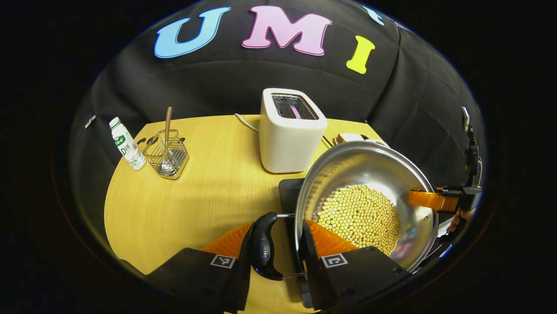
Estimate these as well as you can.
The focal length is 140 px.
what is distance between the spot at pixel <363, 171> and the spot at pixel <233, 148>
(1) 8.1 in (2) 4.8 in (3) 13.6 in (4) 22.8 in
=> (3)
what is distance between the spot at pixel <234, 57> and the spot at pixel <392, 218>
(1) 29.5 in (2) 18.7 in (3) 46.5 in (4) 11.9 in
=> (1)
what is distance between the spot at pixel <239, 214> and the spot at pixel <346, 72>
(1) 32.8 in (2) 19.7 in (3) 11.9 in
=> (1)
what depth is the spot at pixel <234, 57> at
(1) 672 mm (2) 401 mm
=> (2)
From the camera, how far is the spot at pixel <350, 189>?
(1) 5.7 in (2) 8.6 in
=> (2)
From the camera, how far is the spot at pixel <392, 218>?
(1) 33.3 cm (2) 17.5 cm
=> (2)
